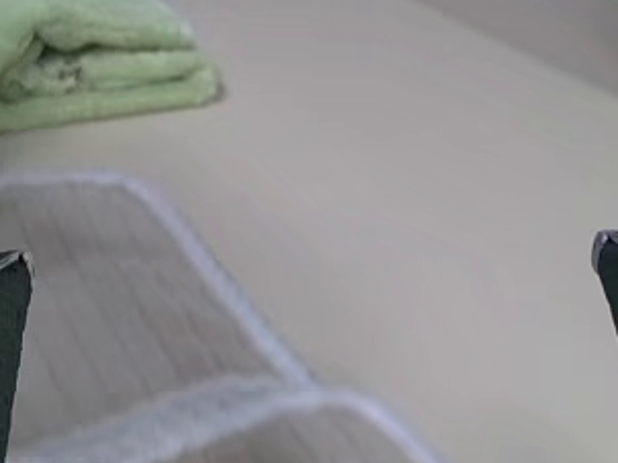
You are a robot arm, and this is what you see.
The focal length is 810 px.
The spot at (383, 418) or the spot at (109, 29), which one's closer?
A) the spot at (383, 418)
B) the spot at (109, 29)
A
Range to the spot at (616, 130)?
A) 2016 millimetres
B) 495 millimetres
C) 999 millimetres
B
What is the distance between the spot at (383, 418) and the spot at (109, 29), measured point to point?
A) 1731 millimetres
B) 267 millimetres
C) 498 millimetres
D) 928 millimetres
B
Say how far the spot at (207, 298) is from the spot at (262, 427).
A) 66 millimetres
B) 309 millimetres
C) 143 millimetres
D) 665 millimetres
A
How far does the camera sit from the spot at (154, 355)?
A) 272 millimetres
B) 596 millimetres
A
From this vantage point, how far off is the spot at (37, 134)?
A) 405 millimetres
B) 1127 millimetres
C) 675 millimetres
A
